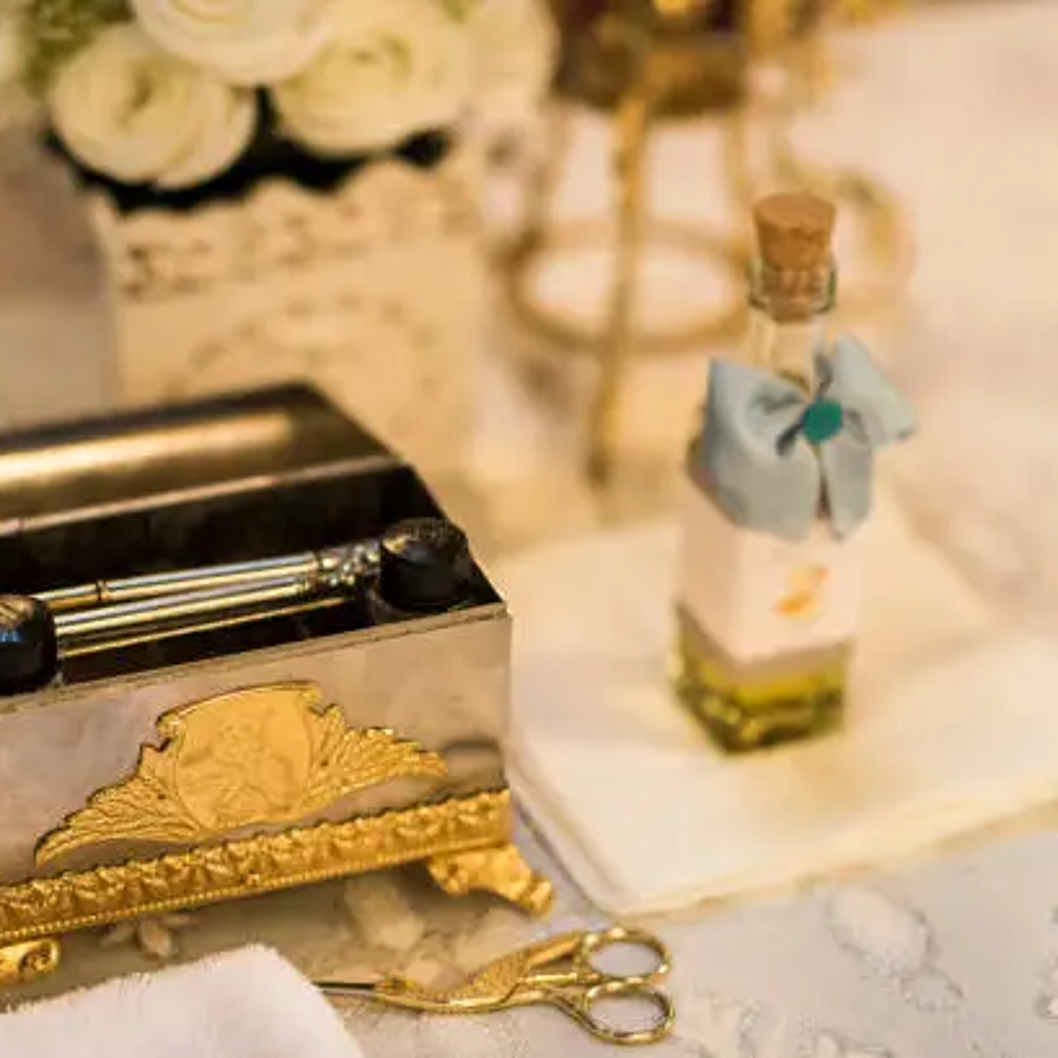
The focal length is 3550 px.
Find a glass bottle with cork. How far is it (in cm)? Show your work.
Location: (779, 500)
Opposite edges: (754, 748), (810, 195)
Size in the image = √((810 − 754)² + (748 − 195)²) = 556 px
Real size ≈ 13.6 cm
Distance = focal length × real size / size in the image = 3550 × 13.6 / 556 = 86.8 cm
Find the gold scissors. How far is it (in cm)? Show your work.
Location: (547, 984)
Opposite edges: (316, 986), (666, 976)
Size in the image = √((666 − 316)² + (986 − 976)²) = 350 px
Real size ≈ 8.2 cm
Distance = focal length × real size / size in the image = 3550 × 8.2 / 350 = 83.2 cm
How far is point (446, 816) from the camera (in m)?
0.847
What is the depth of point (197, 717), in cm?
80.8
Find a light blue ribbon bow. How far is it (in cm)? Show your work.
Location: (798, 441)
Opposite edges: (702, 482), (904, 397)
Size in the image = √((904 − 702)² + (482 − 397)²) = 219 px
Real size ≈ 5.3 cm
Distance = focal length × real size / size in the image = 3550 × 5.3 / 219 = 85.9 cm
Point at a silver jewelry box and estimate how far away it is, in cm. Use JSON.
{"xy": [172, 707], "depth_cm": 80.6}
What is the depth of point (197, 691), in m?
0.806
